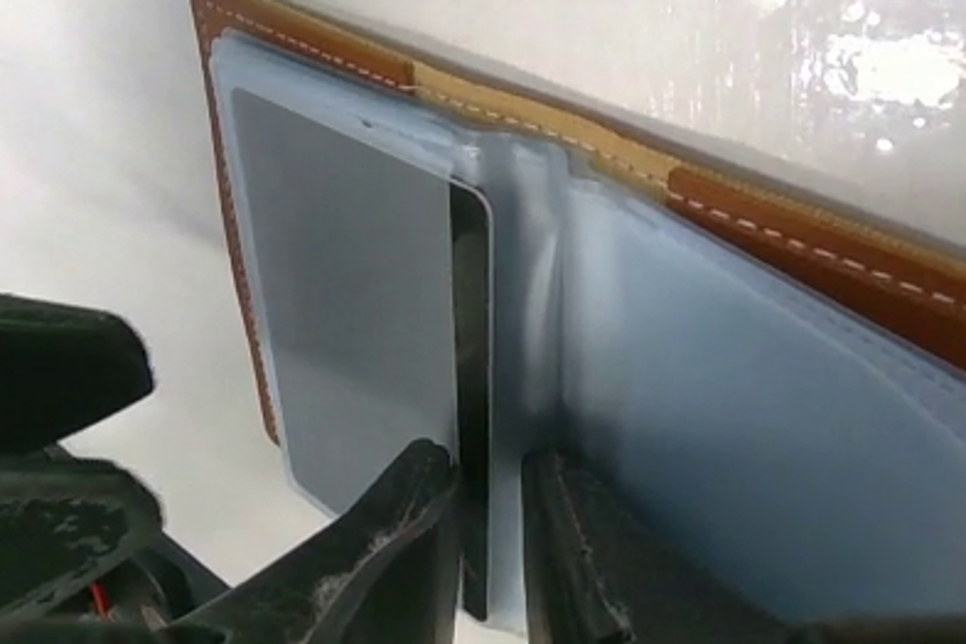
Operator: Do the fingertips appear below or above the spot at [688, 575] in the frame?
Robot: above
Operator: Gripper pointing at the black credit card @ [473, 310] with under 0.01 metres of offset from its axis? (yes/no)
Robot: no
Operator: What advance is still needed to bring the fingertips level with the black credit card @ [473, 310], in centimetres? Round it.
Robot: 1 centimetre
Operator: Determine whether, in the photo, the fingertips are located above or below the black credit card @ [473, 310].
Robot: below
